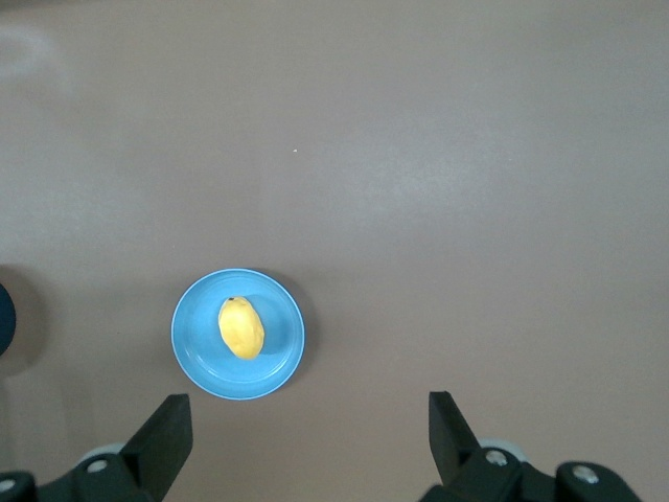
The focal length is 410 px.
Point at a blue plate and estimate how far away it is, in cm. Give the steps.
Location: (231, 377)
Endpoints: (171, 334), (304, 334)
Apparent size = 304 - 171 = 133 px
Actual size: about 19.5 cm
Distance from the camera = focal length * actual size / apparent size = 410 * 19.5 / 133 = 60.1 cm
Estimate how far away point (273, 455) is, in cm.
62.6
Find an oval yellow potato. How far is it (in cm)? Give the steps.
Location: (243, 332)
Endpoints: (228, 298), (253, 358)
Apparent size = sqrt((253 - 228)^2 + (358 - 298)^2) = 65 px
Actual size: about 9.0 cm
Distance from the camera = focal length * actual size / apparent size = 410 * 9.0 / 65 = 56.8 cm
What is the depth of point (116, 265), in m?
0.61
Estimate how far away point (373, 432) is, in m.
0.62
